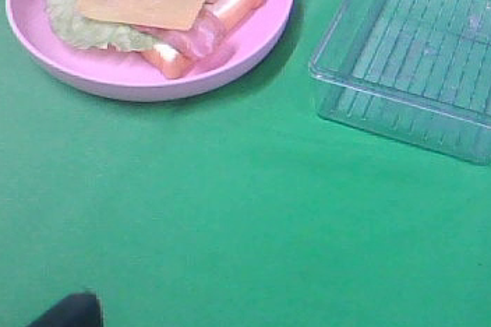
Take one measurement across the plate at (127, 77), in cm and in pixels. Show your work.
Physical size ≈ 19.9 cm
Edges: (6, 4), (292, 4)
Apparent size = 292 - 6 = 286 px
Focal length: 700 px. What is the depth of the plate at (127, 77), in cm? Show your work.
Depth = focal length × physical size / apparent size = 700 × 19.9 / 286 = 48.7 cm
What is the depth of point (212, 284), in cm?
39.1
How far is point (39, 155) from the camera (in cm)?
44.6
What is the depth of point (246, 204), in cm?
42.7
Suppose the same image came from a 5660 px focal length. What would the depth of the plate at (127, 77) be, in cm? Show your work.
Depth = focal length × physical size / apparent size = 5660 × 19.9 / 286 = 393.8 cm
